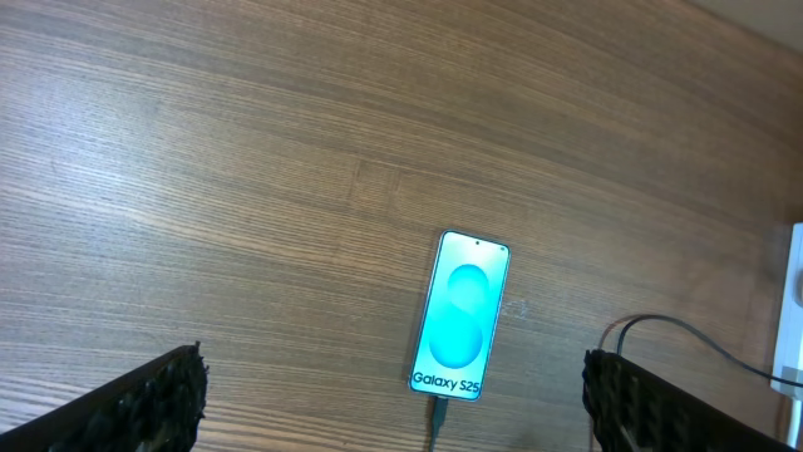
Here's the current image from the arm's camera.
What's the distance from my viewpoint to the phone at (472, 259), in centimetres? Looks like 37.6 centimetres.
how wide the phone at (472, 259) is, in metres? It's about 0.069 metres across.
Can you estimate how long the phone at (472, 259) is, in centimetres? 14.6 centimetres.
